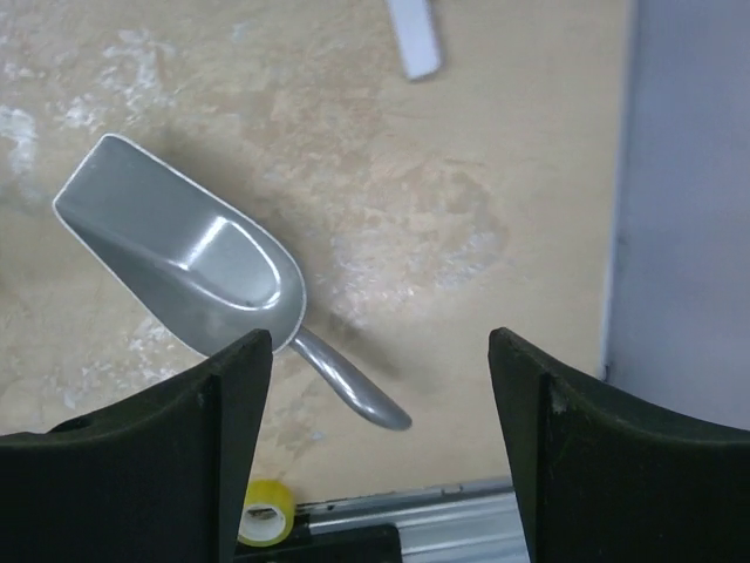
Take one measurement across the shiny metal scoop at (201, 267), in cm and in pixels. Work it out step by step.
Actual span ≈ 22.5 cm
Edges: (80, 165), (396, 430)
Span in pixels = √((396 - 80)² + (430 - 165)²) = 412 px
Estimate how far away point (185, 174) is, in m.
0.26
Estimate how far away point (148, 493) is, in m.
0.07
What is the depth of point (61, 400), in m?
0.30
